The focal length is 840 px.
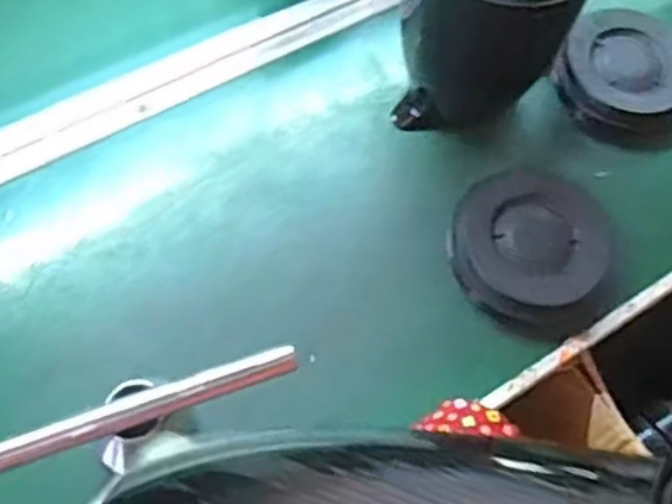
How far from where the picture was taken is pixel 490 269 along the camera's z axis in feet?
2.008

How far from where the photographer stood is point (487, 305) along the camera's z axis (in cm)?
62.3

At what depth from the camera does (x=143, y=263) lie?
624mm

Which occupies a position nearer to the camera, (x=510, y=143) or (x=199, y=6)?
(x=510, y=143)

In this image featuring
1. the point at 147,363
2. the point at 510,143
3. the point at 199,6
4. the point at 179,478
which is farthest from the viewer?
the point at 199,6

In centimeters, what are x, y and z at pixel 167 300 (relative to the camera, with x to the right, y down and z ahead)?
(-12.1, 3.2, 61.8)

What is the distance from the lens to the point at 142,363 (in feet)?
1.993

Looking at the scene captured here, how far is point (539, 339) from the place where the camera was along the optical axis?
0.609 meters

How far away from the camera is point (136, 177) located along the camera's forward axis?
2.132 ft

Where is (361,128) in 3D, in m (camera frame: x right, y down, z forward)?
(0.022, -0.104, 0.682)

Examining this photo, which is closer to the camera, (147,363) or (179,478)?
(179,478)

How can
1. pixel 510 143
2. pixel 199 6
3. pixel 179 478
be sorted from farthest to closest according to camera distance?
1. pixel 199 6
2. pixel 510 143
3. pixel 179 478

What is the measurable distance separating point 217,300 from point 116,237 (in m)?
0.089

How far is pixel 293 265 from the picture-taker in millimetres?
634

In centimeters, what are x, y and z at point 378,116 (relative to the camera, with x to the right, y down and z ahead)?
(3.6, -11.5, 69.0)

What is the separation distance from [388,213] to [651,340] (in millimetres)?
223

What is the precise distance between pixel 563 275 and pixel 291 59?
0.979 ft

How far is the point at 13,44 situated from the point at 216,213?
0.252m

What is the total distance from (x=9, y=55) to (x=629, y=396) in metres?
0.578

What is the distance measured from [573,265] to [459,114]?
151 millimetres

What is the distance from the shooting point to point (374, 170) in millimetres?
666

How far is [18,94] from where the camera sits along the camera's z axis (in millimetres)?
694
